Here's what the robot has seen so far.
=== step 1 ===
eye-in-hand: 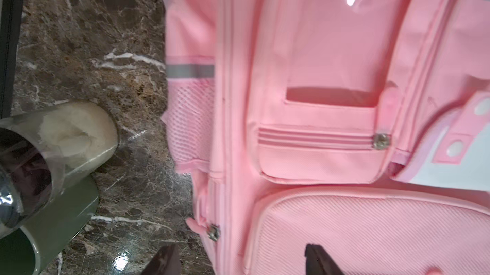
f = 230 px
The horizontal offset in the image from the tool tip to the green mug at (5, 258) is 21 centimetres left.
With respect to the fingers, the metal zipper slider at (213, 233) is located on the left.
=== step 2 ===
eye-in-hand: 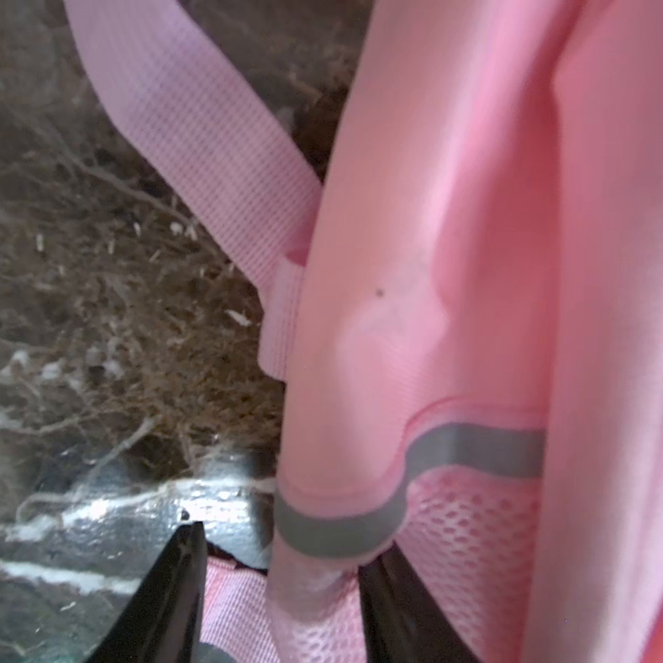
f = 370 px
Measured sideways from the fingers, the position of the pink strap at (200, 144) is 2 centimetres left.
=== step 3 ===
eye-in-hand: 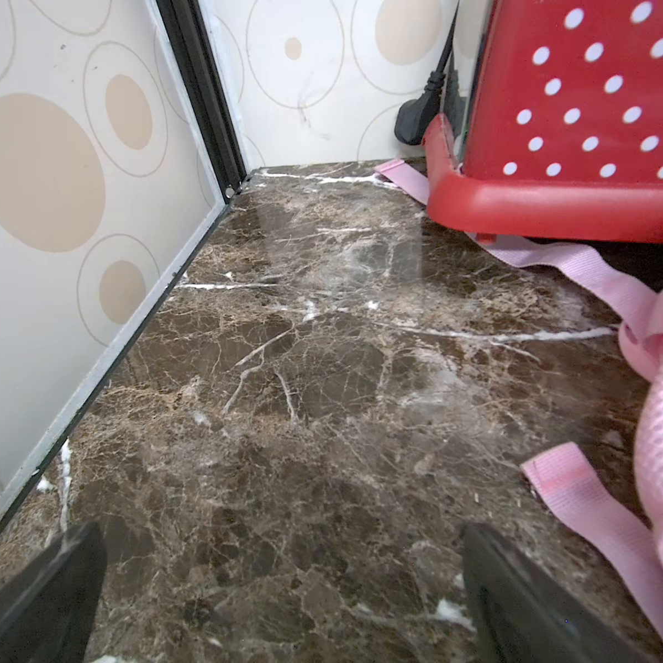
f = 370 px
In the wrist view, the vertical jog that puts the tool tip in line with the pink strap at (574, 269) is 2 centimetres up.
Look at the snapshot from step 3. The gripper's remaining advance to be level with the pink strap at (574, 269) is 14 centimetres.
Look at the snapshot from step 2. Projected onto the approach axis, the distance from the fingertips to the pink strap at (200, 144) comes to 3 centimetres.
